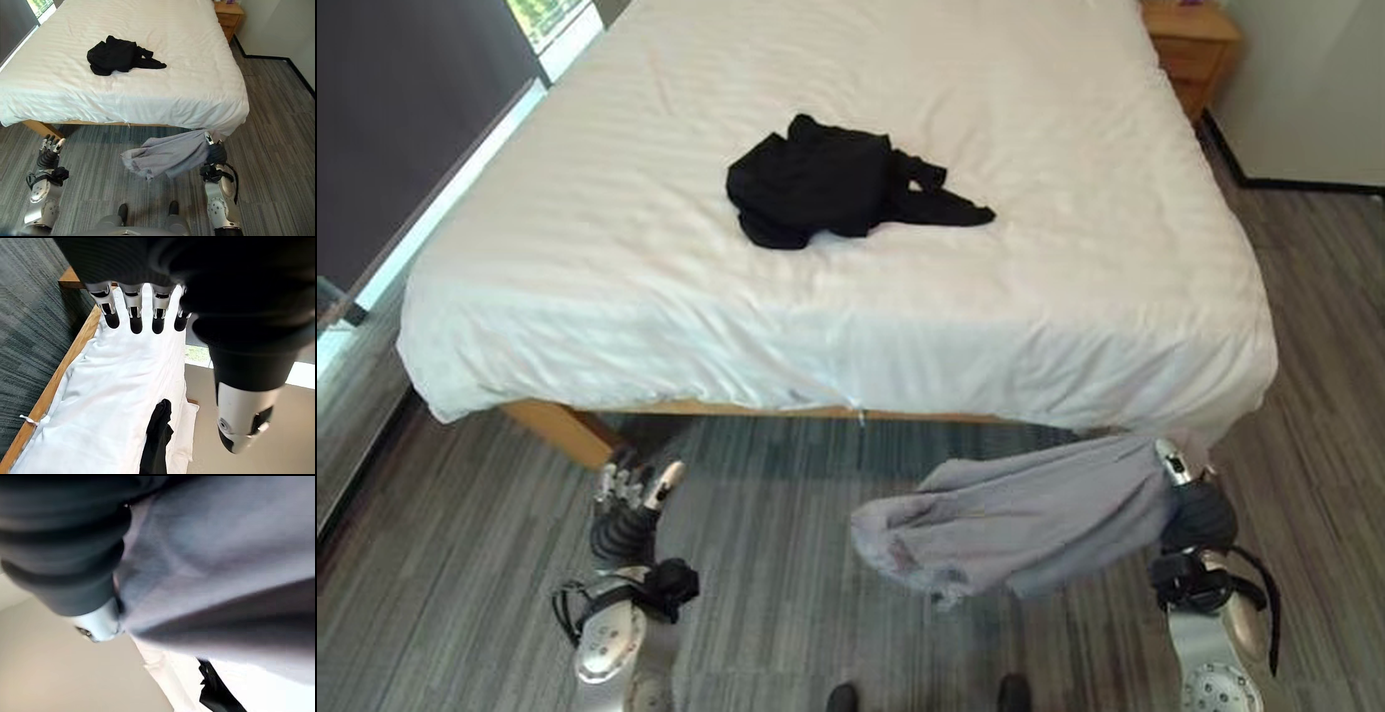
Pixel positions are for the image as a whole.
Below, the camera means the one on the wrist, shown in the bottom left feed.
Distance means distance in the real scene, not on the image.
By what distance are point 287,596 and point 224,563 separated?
0.04 meters

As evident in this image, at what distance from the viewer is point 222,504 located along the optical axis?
8.7cm

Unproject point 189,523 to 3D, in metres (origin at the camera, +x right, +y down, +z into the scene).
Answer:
(0.016, -0.036, 0.096)

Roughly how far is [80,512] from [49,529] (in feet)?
0.04

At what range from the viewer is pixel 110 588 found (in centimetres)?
10.5

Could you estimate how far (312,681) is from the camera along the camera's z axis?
4.87 inches

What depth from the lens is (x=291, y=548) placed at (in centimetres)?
8.4

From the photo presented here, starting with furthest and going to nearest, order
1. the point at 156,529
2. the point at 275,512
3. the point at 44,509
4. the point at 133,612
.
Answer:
the point at 133,612 > the point at 156,529 > the point at 275,512 > the point at 44,509

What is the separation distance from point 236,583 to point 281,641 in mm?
40

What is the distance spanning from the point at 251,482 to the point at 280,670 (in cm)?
10.3

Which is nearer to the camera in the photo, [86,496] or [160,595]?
[86,496]

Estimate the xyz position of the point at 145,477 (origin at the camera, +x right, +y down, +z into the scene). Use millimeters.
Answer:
(-4, -42, 69)

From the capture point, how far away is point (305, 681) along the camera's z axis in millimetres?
130

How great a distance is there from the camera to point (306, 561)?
0.277 feet

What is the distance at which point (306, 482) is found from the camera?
0.239 ft

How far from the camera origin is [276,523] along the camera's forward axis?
0.271 ft

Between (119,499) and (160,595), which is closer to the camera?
(119,499)
